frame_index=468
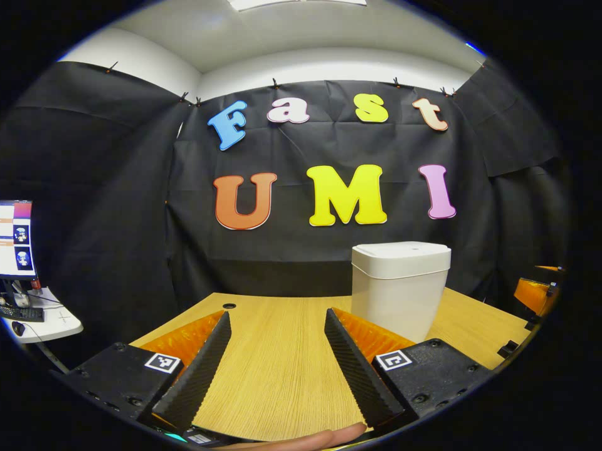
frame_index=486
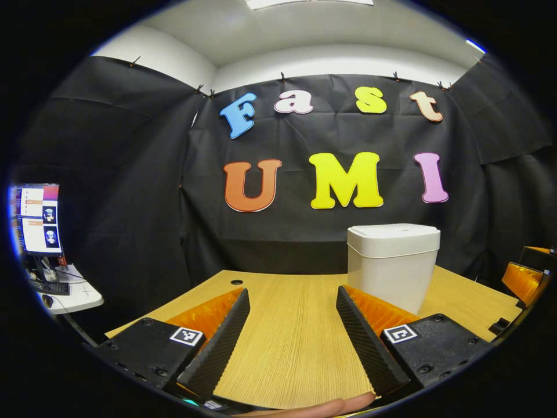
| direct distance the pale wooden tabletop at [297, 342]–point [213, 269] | 66.1cm |
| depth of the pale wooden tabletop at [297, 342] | 31.0cm |
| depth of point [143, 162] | 66.5cm |
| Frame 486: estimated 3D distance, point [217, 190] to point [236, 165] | 16.8cm |
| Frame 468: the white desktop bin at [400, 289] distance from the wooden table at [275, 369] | 30.9cm |
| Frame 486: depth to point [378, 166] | 76.2cm |
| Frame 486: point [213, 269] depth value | 85.9cm |
